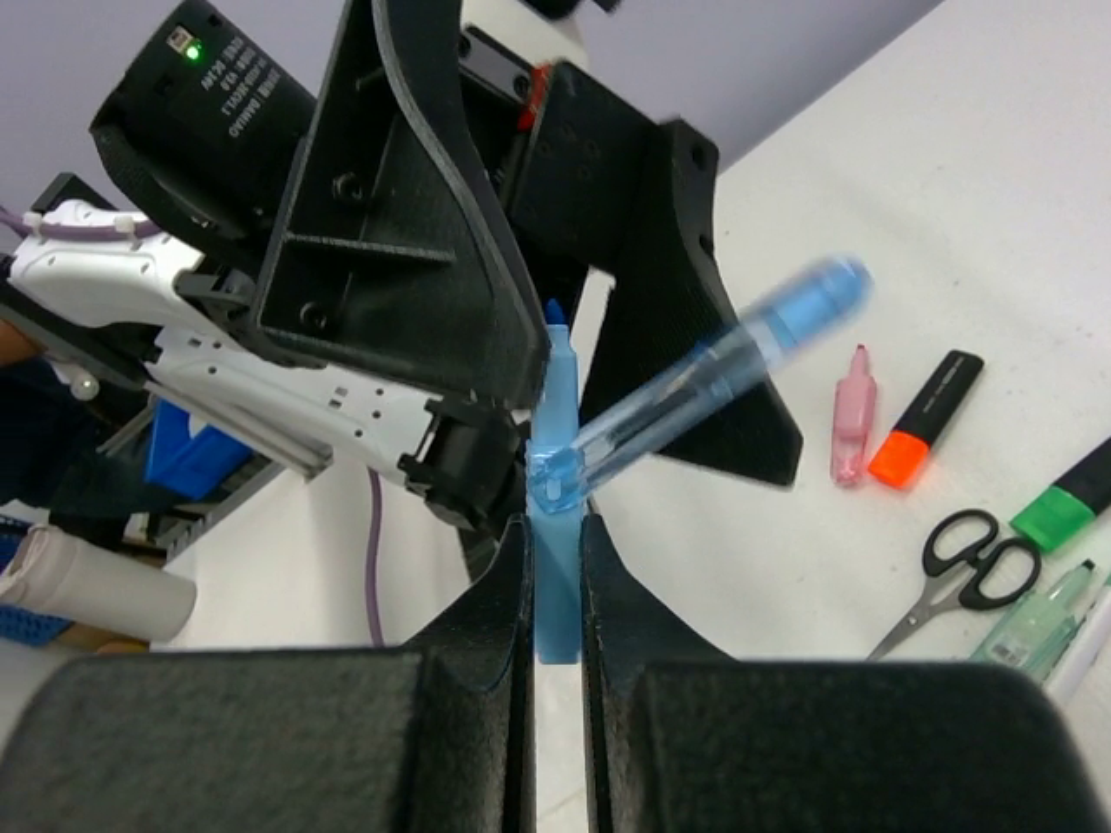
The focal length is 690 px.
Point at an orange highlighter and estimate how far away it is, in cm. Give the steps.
Position in the image: (920, 426)
Opposite edges: (884, 483), (966, 352)
Apparent span = √((966 − 884)² + (483 − 352)²) = 155 px
Actual span ≈ 10.6 cm
Distance from the camera = focal length × actual span / apparent span = 690 × 10.6 / 155 = 47.2 cm
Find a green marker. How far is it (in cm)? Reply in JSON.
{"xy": [1070, 504], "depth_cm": 37.4}
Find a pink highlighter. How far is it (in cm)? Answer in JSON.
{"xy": [854, 406], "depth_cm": 47.7}
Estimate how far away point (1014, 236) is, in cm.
48.6
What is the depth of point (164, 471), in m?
1.01
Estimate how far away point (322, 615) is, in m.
0.70
